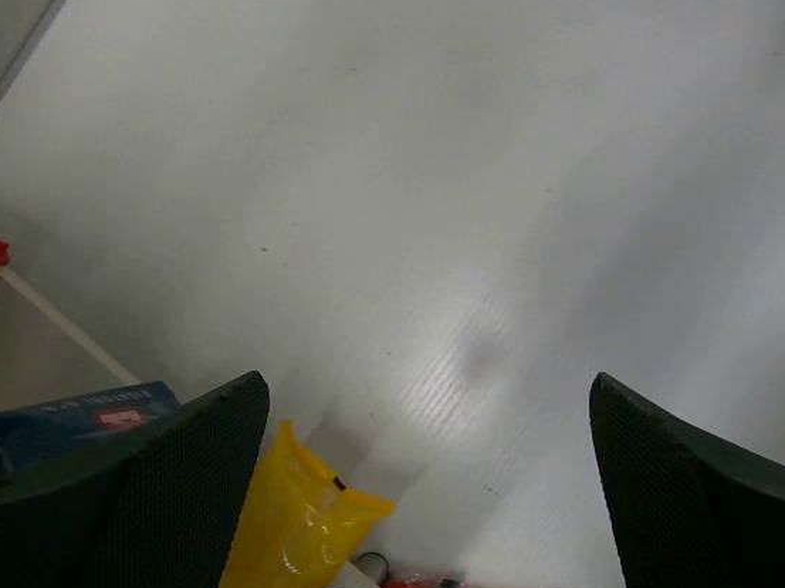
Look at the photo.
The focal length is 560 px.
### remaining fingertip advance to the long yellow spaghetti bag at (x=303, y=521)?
around 0.035 m

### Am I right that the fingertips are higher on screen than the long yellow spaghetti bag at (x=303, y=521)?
yes

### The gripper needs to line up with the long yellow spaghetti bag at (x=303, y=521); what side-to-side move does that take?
left by 0.081 m

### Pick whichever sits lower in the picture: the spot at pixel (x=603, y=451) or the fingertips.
the spot at pixel (x=603, y=451)

